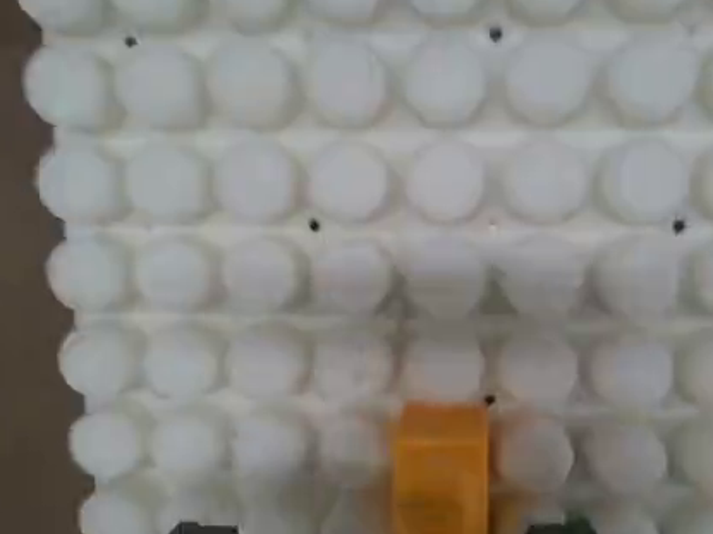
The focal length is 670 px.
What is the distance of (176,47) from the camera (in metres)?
0.231

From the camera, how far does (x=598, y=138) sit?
0.706 feet

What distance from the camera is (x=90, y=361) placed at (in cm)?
24.6

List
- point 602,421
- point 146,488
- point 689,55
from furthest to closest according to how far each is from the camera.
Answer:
1. point 146,488
2. point 602,421
3. point 689,55

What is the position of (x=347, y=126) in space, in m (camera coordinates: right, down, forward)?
(-0.002, -0.046, 0.225)

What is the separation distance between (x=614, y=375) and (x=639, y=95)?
0.090 meters

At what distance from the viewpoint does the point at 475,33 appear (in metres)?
0.219

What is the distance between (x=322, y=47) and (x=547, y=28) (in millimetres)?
71

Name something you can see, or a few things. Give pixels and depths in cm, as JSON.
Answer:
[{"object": "yellow block", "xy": [442, 509], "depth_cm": 19.1}]

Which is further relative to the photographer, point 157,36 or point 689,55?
point 157,36

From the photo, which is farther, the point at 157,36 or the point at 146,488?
the point at 146,488

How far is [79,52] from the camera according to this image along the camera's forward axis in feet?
0.769

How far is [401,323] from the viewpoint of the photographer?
23.5 cm

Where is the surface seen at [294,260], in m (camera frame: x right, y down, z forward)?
(-0.021, -0.002, 0.231)

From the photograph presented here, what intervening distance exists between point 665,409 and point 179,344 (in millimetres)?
172

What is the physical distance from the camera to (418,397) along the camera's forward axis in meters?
0.229

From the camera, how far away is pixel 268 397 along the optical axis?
0.783ft

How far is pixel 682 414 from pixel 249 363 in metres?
0.153
